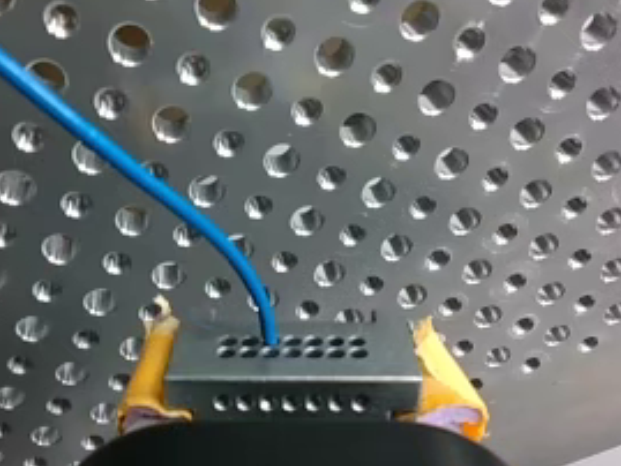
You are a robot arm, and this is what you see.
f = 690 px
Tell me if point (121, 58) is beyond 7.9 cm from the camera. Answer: Yes.
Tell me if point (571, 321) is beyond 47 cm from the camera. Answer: No.
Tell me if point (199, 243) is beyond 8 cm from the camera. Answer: Yes.
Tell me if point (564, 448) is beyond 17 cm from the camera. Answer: Yes.
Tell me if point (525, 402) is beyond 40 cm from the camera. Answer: No.
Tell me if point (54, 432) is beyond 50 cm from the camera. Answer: No.
